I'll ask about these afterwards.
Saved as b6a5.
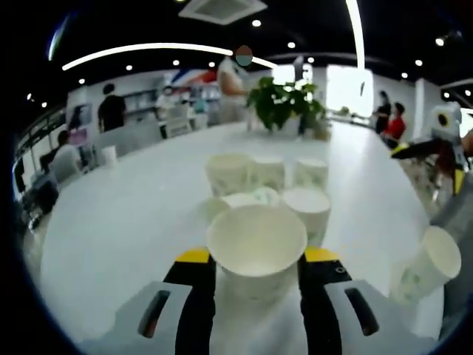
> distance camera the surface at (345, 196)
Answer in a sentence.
The surface at (345, 196) sits 0.295m from the camera.
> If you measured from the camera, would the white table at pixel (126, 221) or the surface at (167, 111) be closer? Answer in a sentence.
In the comparison between the white table at pixel (126, 221) and the surface at (167, 111), the closer to the camera is the white table at pixel (126, 221).
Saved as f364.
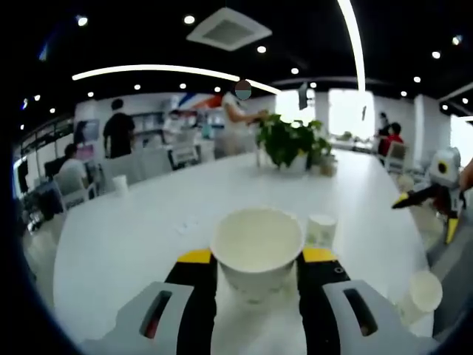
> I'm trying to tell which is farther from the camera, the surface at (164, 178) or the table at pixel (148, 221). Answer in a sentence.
Out of the surface at (164, 178) and the table at pixel (148, 221), the one further from the camera is the surface at (164, 178).
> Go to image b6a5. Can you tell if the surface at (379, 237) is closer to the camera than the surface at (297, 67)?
yes
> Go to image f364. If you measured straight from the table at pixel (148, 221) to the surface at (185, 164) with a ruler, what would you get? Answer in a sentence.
A straight line from the table at pixel (148, 221) to the surface at (185, 164) would be 2.789m long.
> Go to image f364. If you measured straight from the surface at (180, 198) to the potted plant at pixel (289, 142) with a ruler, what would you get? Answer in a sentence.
The segment joining the surface at (180, 198) and the potted plant at pixel (289, 142) has a length of 0.548m.
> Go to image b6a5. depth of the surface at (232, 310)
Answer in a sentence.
The surface at (232, 310) lies at roughly 0.122m from the camera.
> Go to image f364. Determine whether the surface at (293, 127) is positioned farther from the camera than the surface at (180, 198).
yes
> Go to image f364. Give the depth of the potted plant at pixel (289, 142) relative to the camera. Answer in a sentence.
The z-distance from the camera to the potted plant at pixel (289, 142) is 0.724m.
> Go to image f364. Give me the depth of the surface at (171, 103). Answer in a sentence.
Along the camera's viewing axis, the surface at (171, 103) is 4.769m out.
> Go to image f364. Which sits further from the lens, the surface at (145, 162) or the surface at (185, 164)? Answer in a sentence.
Of the surface at (185, 164) and the surface at (145, 162), the more distant from the viewpoint is the surface at (185, 164).
